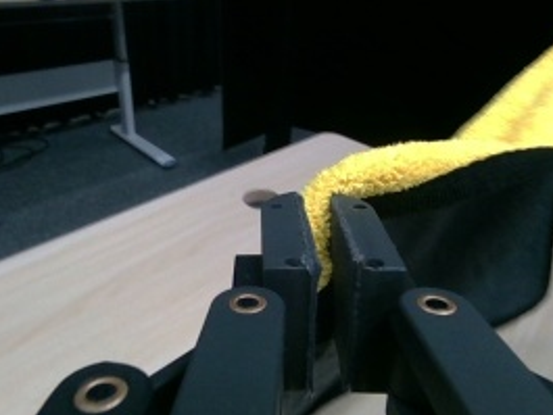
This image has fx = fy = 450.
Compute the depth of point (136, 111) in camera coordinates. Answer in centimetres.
262.6 centimetres.

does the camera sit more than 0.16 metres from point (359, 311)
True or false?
False.

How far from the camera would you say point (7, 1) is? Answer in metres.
1.419 metres.

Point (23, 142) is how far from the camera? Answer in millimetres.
2188 millimetres.

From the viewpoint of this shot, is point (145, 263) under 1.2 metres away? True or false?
True.

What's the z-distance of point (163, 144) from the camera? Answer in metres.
2.277 metres.

